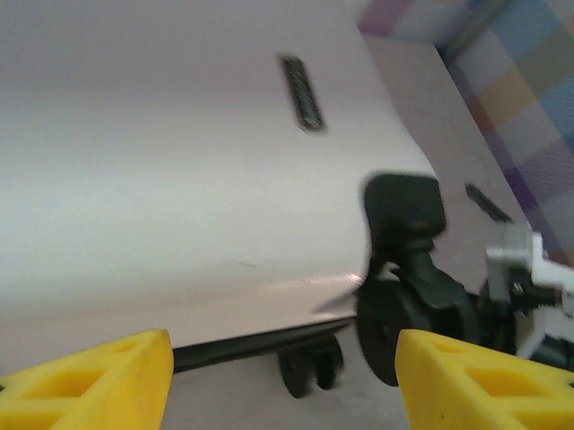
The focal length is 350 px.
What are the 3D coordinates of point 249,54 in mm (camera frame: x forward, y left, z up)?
(190, 17, 88)

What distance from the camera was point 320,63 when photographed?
0.686 feet

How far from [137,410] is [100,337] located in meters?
0.080

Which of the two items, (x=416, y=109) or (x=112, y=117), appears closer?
(x=112, y=117)

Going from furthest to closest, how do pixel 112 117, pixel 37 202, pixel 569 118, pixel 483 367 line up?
1. pixel 569 118
2. pixel 112 117
3. pixel 37 202
4. pixel 483 367

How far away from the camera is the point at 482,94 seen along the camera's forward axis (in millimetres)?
726

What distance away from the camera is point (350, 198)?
0.171 meters

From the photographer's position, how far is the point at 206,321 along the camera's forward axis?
0.158 m

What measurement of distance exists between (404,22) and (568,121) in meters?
0.338

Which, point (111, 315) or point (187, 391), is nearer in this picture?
point (111, 315)

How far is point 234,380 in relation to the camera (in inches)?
12.83

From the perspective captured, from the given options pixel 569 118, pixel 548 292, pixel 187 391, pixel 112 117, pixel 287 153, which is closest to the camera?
pixel 112 117

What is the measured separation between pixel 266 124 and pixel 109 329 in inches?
4.41

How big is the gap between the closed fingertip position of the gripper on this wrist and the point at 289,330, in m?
0.122

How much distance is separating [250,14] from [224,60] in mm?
46

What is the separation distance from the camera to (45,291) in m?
0.116

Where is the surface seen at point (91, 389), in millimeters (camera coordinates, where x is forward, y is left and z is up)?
(62, 34, -31)

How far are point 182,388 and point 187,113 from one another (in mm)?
253

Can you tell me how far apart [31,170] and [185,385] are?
0.249m

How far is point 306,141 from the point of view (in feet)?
0.577

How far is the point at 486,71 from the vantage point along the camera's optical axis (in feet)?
2.335

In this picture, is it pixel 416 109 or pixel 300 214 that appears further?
pixel 416 109

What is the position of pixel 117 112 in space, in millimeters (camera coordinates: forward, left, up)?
(145, 68, 43)

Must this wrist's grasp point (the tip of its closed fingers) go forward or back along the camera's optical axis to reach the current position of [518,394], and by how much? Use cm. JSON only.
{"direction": "back", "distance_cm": 2.6}

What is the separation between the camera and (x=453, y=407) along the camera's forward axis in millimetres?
65

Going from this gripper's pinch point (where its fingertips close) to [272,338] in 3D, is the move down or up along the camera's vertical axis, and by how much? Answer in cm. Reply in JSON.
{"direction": "down", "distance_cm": 3.7}

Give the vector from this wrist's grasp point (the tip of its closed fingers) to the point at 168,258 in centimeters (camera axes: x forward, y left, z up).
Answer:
(3.8, 4.3, 1.9)
